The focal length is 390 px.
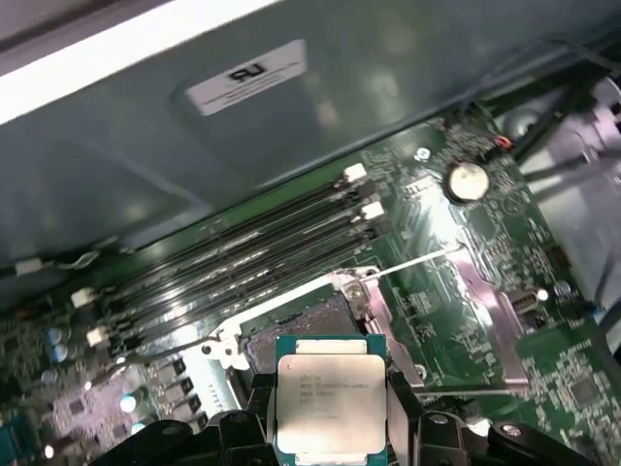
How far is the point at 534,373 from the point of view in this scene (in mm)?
197

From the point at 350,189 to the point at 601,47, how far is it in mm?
159

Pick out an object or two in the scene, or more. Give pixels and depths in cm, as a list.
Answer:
- flat square silver-topped cpu (329, 396): 15.1 cm
- green circuit board (485, 252): 20.2 cm

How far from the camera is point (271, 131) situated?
136 millimetres

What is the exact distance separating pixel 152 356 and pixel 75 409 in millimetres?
48

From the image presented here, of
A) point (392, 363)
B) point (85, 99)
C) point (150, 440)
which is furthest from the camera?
point (392, 363)

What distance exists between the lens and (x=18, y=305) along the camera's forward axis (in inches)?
7.85

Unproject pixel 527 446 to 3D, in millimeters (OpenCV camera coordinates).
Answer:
(55, 53, 96)

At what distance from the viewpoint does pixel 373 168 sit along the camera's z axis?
0.206 meters

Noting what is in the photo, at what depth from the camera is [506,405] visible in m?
0.196

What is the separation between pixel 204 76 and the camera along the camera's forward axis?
0.285ft

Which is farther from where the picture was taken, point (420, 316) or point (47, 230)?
point (420, 316)

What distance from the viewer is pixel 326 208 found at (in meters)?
0.200

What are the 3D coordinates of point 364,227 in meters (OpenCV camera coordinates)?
(0.028, -0.005, 0.194)

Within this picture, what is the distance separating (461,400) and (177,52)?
0.641ft

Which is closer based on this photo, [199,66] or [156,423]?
[199,66]

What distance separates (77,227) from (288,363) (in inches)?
3.81

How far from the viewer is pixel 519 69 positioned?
199 mm
